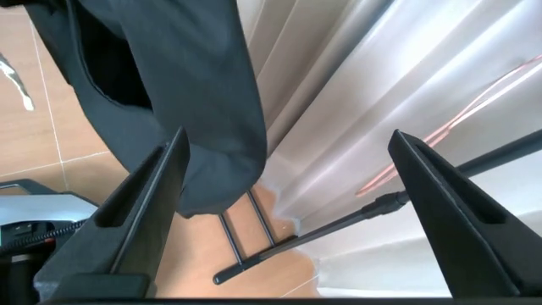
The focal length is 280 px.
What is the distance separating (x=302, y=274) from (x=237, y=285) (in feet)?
0.992

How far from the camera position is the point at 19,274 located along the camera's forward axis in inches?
27.78

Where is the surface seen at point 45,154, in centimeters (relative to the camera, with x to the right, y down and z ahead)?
(-86.9, 0.8, 105.1)

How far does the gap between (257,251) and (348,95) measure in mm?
767

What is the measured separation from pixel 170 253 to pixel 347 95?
2.882 ft

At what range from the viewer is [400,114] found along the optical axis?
2.082ft

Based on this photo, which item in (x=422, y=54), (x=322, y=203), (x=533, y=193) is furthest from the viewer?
(x=322, y=203)

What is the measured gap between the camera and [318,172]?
960 mm

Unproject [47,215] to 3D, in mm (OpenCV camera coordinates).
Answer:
(-626, 178, 763)

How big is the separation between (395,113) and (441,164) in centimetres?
58.5

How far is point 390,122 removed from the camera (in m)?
0.661

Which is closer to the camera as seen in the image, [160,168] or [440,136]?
[160,168]

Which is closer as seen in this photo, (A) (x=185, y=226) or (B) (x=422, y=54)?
(B) (x=422, y=54)

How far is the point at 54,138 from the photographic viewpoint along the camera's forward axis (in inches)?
42.98

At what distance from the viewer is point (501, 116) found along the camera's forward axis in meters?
0.471

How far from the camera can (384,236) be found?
0.823m

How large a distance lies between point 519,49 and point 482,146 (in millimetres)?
170

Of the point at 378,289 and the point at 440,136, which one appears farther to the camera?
the point at 378,289

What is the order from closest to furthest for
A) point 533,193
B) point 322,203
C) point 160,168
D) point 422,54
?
point 160,168 < point 533,193 < point 422,54 < point 322,203

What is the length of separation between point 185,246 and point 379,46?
98.4 centimetres

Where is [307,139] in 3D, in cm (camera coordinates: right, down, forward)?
(14.7, -5.0, 103.5)

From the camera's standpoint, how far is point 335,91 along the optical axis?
2.731 ft

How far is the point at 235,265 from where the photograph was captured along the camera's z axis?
1118 millimetres
